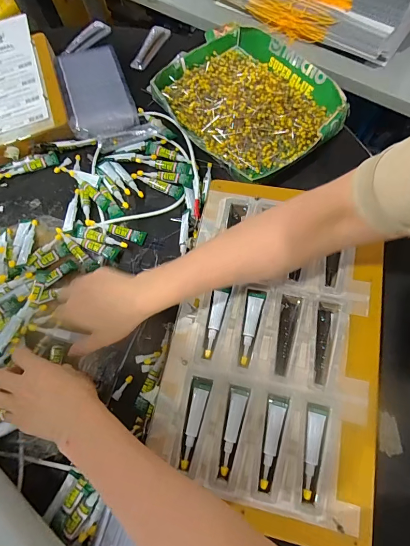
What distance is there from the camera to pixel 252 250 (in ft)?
1.066

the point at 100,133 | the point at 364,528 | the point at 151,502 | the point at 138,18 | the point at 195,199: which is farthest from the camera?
the point at 138,18

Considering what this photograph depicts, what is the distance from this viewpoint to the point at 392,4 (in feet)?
1.650

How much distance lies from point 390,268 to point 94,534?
0.455 m

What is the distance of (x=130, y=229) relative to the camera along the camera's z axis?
47.2cm

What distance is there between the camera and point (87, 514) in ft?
1.132

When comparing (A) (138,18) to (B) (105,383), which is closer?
(B) (105,383)

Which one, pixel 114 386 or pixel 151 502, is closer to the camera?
pixel 151 502

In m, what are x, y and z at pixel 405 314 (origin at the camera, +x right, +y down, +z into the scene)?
(0.256, 0.053, 0.424)

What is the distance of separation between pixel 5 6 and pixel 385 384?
81.32 inches

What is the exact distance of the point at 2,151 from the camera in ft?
1.719

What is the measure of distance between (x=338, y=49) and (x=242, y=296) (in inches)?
18.83

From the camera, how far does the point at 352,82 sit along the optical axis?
1.807 feet

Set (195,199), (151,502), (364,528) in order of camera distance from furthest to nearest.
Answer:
(195,199) > (364,528) > (151,502)

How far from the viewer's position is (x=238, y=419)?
13.81 inches

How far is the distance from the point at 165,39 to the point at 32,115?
0.986 ft

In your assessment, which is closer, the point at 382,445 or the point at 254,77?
the point at 382,445

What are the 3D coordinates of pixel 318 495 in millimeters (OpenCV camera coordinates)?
(108, 213, 319)

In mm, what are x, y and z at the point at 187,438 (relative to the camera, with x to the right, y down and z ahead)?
(-19, 172, 346)

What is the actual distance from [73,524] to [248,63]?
0.683 m

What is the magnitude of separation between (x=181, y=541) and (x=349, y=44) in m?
0.698

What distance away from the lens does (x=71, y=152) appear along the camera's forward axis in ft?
1.789

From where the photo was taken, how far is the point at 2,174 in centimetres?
54.0
